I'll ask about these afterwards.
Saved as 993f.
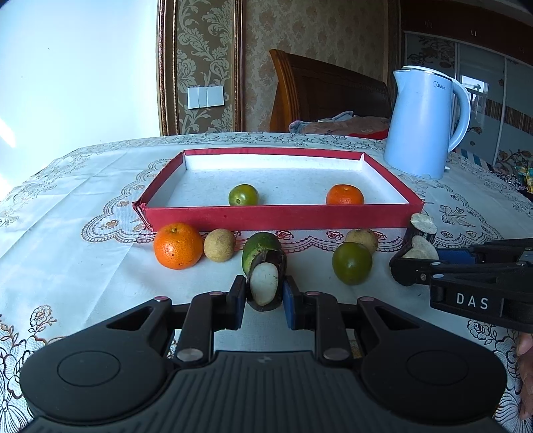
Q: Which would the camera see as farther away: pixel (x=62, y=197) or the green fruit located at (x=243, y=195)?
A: pixel (x=62, y=197)
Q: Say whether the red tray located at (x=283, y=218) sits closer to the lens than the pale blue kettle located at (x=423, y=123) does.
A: yes
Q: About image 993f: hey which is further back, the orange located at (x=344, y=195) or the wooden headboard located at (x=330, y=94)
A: wooden headboard
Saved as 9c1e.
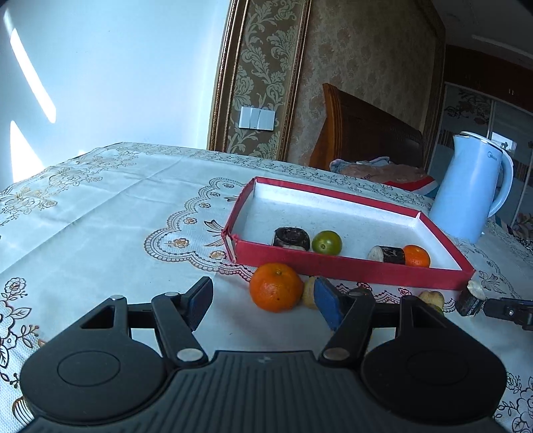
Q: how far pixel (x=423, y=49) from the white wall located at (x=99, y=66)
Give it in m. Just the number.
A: 2.825
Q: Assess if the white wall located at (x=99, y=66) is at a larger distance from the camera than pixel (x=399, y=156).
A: no
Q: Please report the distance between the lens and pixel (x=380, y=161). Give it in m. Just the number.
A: 1.544
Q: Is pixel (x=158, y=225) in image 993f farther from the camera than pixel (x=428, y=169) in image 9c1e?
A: no
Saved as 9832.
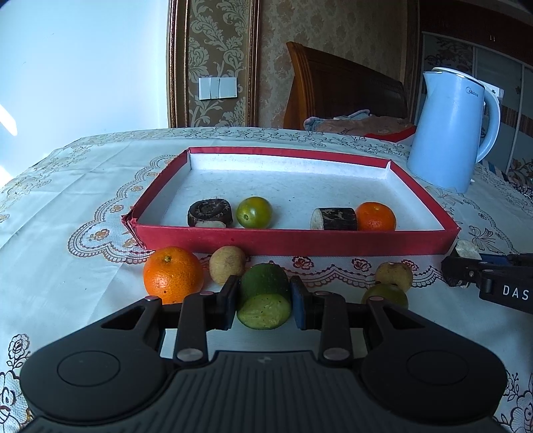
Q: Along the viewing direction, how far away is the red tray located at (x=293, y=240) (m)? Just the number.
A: 0.197
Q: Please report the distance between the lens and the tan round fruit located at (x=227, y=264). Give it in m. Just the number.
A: 0.169
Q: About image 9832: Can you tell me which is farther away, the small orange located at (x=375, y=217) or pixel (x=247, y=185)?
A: pixel (x=247, y=185)
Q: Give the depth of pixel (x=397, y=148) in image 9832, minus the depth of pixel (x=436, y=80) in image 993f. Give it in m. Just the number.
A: 0.242
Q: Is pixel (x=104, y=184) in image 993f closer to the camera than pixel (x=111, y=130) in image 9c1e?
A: yes
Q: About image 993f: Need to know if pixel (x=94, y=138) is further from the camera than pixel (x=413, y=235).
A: yes
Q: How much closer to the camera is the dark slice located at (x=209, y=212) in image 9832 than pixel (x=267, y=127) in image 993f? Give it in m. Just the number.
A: 1.099
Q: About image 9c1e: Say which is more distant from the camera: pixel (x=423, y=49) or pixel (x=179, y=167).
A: pixel (x=423, y=49)
